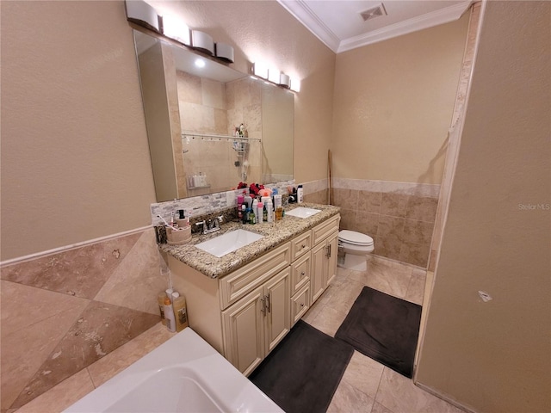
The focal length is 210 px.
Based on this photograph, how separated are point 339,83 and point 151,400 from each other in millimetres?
3216

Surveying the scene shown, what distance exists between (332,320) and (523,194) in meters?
1.46

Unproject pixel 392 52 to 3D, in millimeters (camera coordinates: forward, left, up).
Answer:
(2258, -1252, 1649)

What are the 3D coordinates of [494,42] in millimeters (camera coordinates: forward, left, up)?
(808, -841, 630)

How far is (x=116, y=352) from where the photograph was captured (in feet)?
3.57

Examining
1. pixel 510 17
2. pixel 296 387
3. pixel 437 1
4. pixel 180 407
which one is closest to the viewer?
pixel 510 17

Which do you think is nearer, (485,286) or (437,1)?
(485,286)

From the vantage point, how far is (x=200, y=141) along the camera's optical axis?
4.68ft

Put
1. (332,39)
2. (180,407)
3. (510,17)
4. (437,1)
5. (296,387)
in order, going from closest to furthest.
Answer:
(510,17) < (180,407) < (296,387) < (437,1) < (332,39)

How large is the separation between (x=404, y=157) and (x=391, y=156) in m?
0.13

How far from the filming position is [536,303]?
2.92 ft

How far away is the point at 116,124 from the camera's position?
0.99 m

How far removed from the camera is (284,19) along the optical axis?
5.93 ft

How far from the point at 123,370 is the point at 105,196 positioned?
82 centimetres

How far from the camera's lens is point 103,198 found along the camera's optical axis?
993 millimetres

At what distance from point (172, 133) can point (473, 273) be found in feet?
5.72

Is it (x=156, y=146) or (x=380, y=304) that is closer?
(x=156, y=146)

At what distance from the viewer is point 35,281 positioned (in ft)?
2.77

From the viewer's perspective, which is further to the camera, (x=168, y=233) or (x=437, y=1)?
(x=437, y=1)

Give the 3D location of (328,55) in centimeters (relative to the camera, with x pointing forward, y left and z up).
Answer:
(244, -61, 175)

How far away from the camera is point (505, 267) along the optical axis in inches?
36.1

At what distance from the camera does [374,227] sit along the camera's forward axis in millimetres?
2691

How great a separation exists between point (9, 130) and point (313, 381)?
6.18ft
